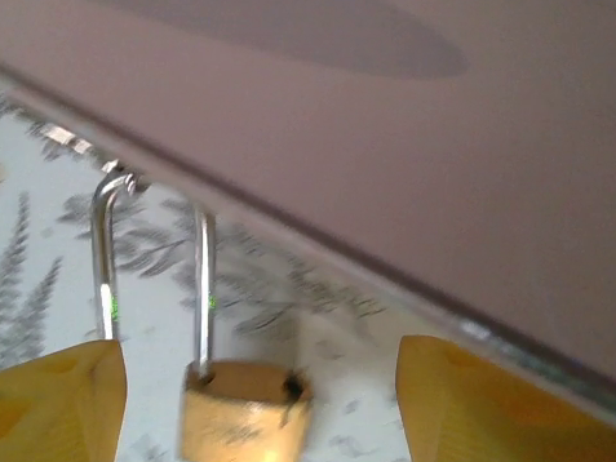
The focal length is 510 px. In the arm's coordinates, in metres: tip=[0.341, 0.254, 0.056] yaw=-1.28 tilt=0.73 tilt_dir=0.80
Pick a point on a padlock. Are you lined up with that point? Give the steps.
Padlock: pixel (247, 409)
Where the gripper would land, going straight down: (323, 333)
Gap right in the image ≈ -0.012 m
Gap up in the image ≈ -0.015 m
Image right, in the arm's axes = (cos(yaw), sin(yaw)) = (cos(-1.28), sin(-1.28)) = (0.287, -0.958)
Image up, in the arm's axes = (-sin(yaw), cos(yaw)) = (0.958, 0.287)
Move = gap right × image right + gap up × image up = -0.012 × (0.287, -0.958) + (-0.015) × (0.958, 0.287) = (-0.018, 0.007) m
Target = tip + move = (0.341, 0.254) + (-0.018, 0.007) = (0.323, 0.261) m
Length of the move = √((-0.018)² + 0.007²) = 0.019 m
Lined up (within 0.02 m)? 0.019 < 0.02, so yes
